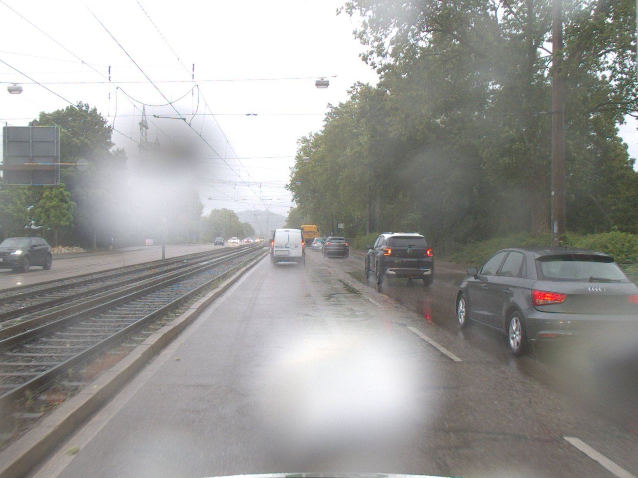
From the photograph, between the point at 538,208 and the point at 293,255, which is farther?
the point at 293,255

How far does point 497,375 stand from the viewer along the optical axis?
715 centimetres

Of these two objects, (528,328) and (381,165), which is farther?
(381,165)

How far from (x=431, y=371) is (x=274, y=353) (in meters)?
2.02

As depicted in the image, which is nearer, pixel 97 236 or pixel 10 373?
pixel 10 373

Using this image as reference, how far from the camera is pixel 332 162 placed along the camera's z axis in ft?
248

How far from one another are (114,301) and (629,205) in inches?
836

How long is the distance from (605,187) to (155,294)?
2148 centimetres

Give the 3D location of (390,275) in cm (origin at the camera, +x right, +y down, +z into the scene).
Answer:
(219, 107, 1965)

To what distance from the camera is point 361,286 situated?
1899 cm

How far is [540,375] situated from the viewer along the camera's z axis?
777cm

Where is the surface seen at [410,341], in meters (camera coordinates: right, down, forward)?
(1.32, 1.40, 9.32)

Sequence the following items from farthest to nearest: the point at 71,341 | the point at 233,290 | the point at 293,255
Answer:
the point at 293,255, the point at 233,290, the point at 71,341

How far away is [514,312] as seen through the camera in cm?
795

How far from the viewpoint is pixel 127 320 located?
12867mm

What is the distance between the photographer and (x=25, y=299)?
17.2m

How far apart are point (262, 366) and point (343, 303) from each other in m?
6.91

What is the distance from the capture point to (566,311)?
771 centimetres

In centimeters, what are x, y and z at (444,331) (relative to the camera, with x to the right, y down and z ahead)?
(203, 142, 1047)

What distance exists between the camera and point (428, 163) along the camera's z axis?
129 ft

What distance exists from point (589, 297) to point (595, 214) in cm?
2572

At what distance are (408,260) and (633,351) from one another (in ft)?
38.8

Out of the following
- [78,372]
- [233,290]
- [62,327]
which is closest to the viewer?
[78,372]
